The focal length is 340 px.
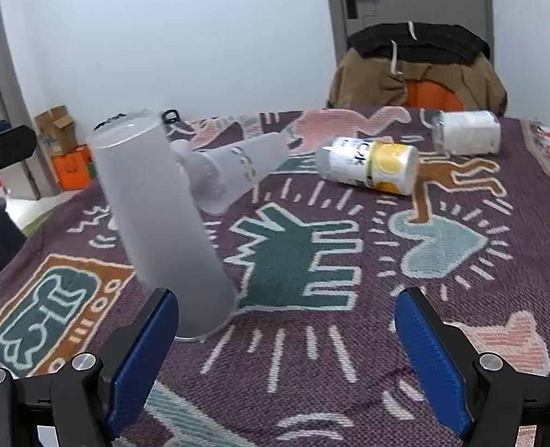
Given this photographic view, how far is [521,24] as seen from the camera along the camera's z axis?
97.8 centimetres

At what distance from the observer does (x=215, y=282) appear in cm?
27.7

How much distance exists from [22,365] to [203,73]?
6.280 feet

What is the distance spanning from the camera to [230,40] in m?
1.70

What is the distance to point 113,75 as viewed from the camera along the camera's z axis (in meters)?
1.98

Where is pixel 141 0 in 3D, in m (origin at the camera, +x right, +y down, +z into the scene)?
(-0.837, -1.350, 1.627)

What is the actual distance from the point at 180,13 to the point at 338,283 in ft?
6.39

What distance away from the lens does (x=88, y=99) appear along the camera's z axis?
84.45 inches

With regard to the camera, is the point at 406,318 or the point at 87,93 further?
the point at 87,93

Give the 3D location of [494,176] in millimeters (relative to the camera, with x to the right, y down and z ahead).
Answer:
(310, -63, 404)

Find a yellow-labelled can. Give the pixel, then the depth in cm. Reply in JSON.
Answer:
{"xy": [370, 164], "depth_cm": 39.5}

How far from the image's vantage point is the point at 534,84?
100.5 centimetres

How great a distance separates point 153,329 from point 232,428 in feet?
0.53

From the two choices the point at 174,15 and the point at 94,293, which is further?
the point at 174,15

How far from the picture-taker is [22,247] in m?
0.41

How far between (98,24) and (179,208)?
2.30 meters

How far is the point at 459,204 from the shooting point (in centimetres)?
37.2

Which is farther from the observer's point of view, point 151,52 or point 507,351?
point 151,52

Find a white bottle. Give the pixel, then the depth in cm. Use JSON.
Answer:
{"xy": [469, 133], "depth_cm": 43.0}
